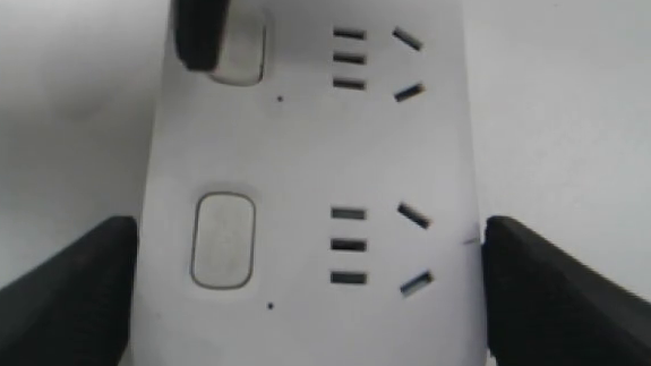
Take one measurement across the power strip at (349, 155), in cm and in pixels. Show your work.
Physical size ≈ 6.9 cm
Edges: (152, 155), (471, 155)
Size in the image = 471 - 152 = 319 px
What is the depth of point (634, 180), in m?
0.163
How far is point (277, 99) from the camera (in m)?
0.120
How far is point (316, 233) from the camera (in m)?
0.111
